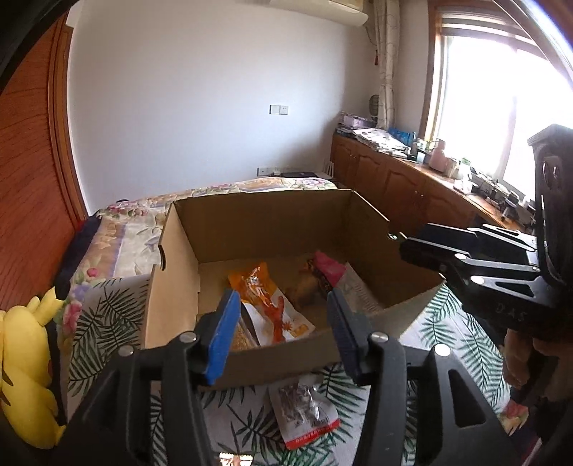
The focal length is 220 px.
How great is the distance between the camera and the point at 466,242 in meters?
0.134

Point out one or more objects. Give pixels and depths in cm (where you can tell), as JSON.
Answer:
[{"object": "yellow plush toy", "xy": [21, 369]}, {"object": "pink-topped snack packet", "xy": [328, 270], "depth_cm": 33.5}, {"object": "small red-edged packet", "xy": [304, 412], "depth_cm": 17.5}, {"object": "leaf-print bedspread", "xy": [107, 322], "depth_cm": 23.4}, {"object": "orange snack packet", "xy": [269, 305], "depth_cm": 29.0}, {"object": "cardboard box", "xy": [369, 214], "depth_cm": 33.1}]

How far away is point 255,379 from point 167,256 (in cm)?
16.4

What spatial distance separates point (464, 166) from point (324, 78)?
56.06 inches

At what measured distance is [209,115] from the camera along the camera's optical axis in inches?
60.30

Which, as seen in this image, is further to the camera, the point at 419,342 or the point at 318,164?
the point at 318,164

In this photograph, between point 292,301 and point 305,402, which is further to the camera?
point 292,301

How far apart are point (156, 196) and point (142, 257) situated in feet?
1.860

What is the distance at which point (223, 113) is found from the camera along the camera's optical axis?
1.569 meters

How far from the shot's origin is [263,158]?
194.0 centimetres

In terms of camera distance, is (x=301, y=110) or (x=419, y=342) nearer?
(x=419, y=342)

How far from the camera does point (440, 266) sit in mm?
113

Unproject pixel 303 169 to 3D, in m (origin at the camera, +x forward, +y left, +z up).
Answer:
(2.153, -0.186, 0.695)

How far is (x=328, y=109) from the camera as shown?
6.005 ft

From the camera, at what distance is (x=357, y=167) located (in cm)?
177.7

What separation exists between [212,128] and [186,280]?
5.670 ft

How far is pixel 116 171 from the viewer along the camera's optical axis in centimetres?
145.7

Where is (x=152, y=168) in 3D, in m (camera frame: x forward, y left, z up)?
(1.596, 1.157, 0.607)
